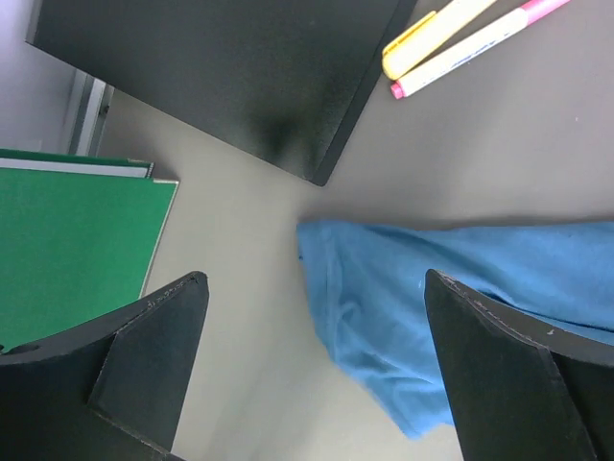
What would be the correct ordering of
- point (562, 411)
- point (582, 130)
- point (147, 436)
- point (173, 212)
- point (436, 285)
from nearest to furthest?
point (562, 411)
point (147, 436)
point (436, 285)
point (582, 130)
point (173, 212)

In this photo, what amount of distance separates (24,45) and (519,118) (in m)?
0.357

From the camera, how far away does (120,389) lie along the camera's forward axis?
85 millimetres

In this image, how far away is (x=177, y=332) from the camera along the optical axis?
0.387ft

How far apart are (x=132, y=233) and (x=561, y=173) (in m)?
0.318

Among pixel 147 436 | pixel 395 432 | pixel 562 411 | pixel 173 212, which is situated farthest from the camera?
pixel 395 432

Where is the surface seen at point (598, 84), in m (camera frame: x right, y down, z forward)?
(0.192, -0.099, 0.248)

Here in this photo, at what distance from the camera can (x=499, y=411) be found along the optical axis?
0.088 metres

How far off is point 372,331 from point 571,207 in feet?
0.561

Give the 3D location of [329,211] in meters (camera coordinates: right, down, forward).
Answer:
(0.014, -0.015, 0.293)

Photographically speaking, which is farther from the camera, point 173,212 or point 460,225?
point 173,212

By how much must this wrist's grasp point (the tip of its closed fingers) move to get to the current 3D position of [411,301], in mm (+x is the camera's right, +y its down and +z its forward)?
(71, 31, 122)

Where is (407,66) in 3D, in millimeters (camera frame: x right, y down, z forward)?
(64, -110, 249)

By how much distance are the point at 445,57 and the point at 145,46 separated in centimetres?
21.2

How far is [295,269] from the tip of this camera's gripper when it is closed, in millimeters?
161

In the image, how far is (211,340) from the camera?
1.103 feet

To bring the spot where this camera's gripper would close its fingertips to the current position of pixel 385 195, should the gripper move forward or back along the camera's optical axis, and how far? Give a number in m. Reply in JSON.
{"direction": "forward", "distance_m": 0.135}

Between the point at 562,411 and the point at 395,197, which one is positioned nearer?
the point at 562,411

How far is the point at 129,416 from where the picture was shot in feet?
0.291

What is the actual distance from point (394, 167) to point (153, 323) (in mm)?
219

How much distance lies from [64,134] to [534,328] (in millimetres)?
349

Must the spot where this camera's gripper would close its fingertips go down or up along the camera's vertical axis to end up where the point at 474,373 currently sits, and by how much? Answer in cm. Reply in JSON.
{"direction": "down", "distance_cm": 2.0}

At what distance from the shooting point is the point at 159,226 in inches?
12.05

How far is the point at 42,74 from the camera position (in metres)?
0.280

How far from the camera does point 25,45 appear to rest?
0.880 feet

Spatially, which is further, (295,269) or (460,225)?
(295,269)

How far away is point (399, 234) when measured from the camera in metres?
0.280
